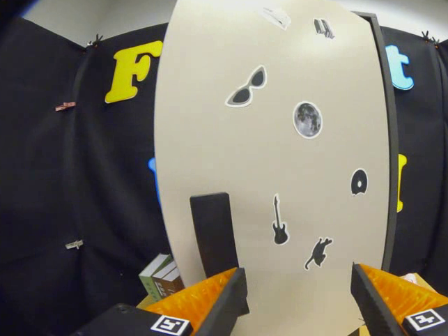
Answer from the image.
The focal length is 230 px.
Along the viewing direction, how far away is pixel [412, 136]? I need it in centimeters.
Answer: 79.8 cm from the camera.
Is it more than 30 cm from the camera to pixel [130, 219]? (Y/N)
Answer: Y
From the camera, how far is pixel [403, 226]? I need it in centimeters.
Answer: Around 84.7 cm.
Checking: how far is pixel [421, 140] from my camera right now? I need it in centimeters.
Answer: That's 78.4 cm.
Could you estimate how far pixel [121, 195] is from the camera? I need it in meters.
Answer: I'd say 0.841 m.
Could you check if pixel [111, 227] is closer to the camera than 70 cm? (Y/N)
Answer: N
